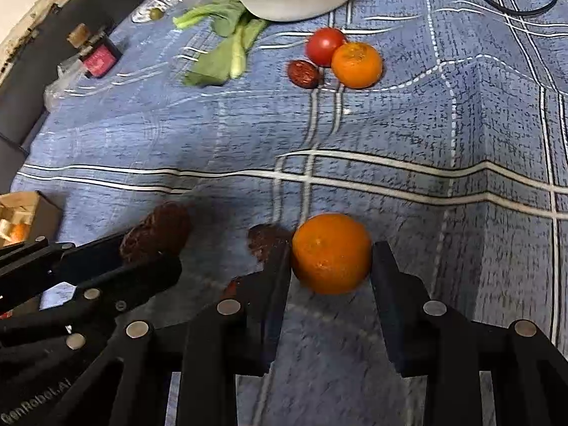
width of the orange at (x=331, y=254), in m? about 0.030m
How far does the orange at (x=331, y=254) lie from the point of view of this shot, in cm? about 11.0cm
